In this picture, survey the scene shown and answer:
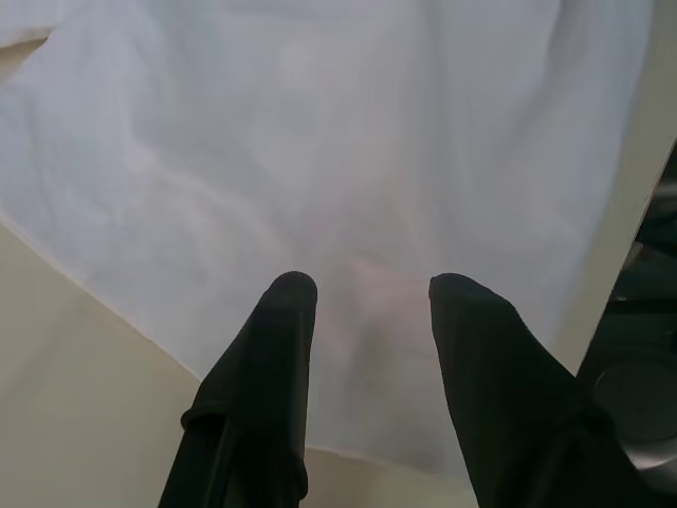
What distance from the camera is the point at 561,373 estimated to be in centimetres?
6.5

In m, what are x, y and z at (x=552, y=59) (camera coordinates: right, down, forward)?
(0.105, -0.096, 0.201)

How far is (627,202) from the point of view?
181mm

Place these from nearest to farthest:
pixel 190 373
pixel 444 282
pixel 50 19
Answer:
pixel 444 282 → pixel 190 373 → pixel 50 19

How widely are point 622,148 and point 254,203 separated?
16.9 centimetres

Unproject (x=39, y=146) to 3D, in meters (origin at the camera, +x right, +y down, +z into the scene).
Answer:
(-0.126, -0.046, 0.173)

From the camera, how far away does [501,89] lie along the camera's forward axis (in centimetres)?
19.4

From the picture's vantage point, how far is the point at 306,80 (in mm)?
189

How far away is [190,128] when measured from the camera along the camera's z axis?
17.7cm

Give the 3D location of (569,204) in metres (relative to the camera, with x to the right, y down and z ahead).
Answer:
(0.101, -0.022, 0.180)

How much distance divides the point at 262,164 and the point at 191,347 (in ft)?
0.261

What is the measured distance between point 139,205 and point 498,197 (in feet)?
0.491

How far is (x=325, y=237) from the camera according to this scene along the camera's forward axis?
167mm

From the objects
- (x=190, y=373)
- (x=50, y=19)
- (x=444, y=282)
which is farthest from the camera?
(x=50, y=19)

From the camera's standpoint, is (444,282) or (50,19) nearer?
(444,282)

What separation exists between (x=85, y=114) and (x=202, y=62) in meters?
0.056

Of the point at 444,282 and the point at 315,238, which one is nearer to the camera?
the point at 444,282

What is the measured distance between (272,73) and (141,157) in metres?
0.069

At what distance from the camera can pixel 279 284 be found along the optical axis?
0.309 ft

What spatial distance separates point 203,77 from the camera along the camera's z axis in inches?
7.22

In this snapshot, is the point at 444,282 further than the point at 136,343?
No

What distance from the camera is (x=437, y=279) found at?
0.321 ft
